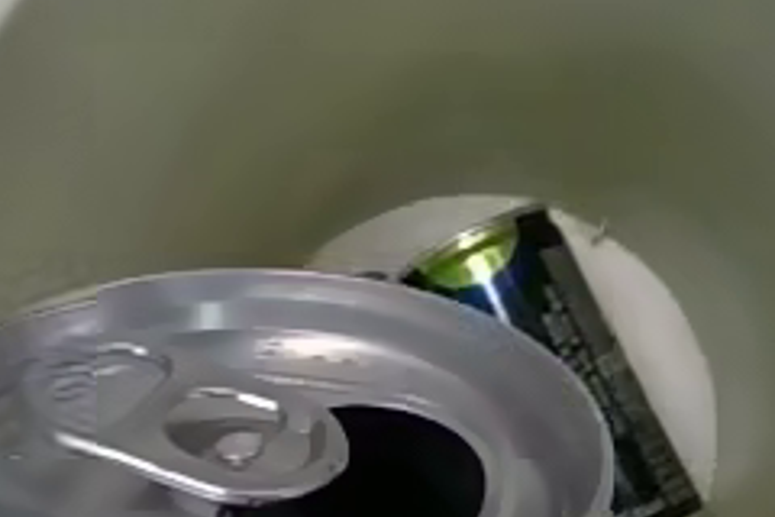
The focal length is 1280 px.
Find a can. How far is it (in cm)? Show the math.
Pixel: (524, 269)
Edges: (466, 234), (687, 516)
Apparent size = √((687 - 466)² + (516 - 234)²) = 358 px
Real size ≈ 11.1 cm
Depth = focal length × real size / apparent size = 1280 × 11.1 / 358 = 39.7 cm
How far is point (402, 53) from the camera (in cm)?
31.8
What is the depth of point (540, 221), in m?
0.372
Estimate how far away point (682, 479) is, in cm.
38.3
